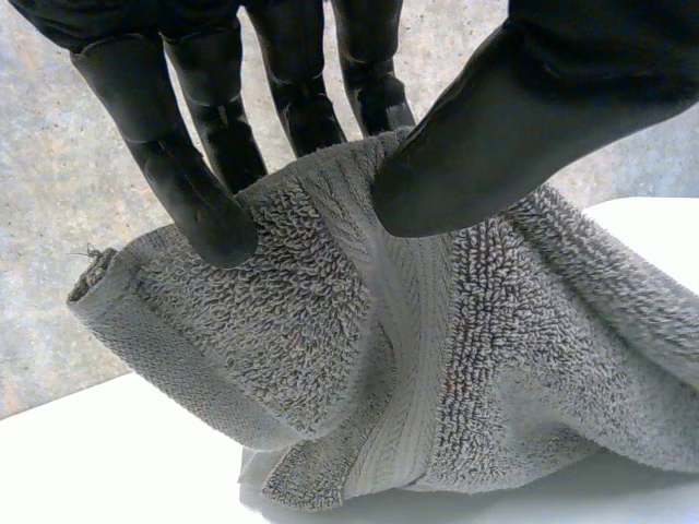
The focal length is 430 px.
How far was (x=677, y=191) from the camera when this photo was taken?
38.68 inches

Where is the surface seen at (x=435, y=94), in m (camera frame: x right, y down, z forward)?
(0.143, -0.289, 0.721)

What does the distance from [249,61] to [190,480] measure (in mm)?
527

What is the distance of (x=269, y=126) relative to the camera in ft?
2.059

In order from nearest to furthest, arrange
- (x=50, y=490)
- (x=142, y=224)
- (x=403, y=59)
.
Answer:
(x=50, y=490), (x=142, y=224), (x=403, y=59)

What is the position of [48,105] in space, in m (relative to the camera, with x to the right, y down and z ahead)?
(-0.374, -0.199, 0.527)

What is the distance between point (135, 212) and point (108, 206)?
0.034m

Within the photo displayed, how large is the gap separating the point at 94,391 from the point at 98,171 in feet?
0.977

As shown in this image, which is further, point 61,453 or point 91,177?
point 91,177

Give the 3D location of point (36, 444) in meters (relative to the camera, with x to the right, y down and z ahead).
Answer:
(-0.355, 0.203, 0.481)

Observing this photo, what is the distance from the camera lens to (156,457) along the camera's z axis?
402mm

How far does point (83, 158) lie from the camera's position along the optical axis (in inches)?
21.66

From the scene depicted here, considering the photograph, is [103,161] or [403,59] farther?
[403,59]

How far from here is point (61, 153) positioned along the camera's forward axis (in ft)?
1.773

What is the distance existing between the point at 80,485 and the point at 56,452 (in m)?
0.093

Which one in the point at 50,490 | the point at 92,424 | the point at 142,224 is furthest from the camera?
the point at 142,224

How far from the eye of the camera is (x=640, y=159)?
0.922m

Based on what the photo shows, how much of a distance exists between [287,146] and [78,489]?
486 mm

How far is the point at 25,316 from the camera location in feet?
1.831

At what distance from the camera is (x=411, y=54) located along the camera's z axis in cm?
69.3

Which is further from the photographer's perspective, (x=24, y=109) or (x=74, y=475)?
(x=24, y=109)

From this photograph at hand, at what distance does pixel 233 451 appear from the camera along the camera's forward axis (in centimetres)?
38.2

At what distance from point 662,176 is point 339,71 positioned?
30.97 inches
